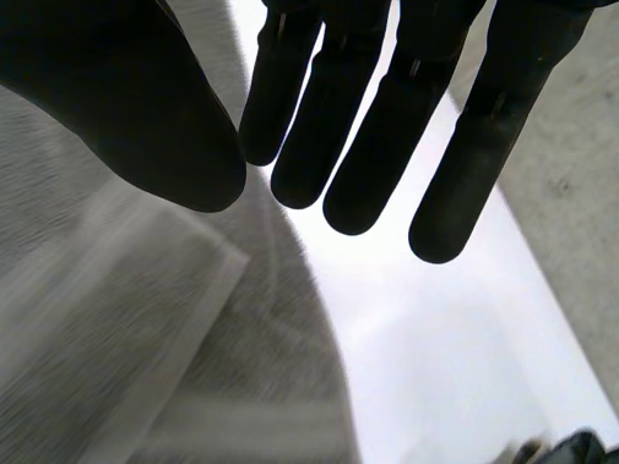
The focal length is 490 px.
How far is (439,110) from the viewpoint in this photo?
68.3cm

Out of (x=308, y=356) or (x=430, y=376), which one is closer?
(x=308, y=356)

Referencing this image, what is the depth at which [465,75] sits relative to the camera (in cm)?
72.3

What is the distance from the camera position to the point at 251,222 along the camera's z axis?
36.3 centimetres

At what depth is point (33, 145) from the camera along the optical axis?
0.284m

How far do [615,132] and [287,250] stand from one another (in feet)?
1.542

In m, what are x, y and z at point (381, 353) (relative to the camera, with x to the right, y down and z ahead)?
(0.058, 0.098, 0.391)

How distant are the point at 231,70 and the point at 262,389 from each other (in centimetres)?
28.4

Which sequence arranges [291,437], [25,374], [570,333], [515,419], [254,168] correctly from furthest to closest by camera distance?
[570,333] → [515,419] → [254,168] → [291,437] → [25,374]

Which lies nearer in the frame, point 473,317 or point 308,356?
point 308,356

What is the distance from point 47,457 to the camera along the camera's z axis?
0.222 metres

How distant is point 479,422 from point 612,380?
1.014ft

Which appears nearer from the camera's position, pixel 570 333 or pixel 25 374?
pixel 25 374

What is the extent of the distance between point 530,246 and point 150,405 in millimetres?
584

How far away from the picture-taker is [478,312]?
514mm

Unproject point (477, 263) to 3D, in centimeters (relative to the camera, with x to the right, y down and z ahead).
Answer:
(19.2, 3.7, 56.1)

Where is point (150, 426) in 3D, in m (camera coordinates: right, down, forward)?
(-0.087, 0.106, 0.255)

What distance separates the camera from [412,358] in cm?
41.3

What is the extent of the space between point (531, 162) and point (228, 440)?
0.571 metres

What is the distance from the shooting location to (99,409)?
24.5 cm

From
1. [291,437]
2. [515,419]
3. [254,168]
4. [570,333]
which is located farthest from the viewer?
[570,333]

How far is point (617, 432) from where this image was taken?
1.997 ft

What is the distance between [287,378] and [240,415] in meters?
0.045
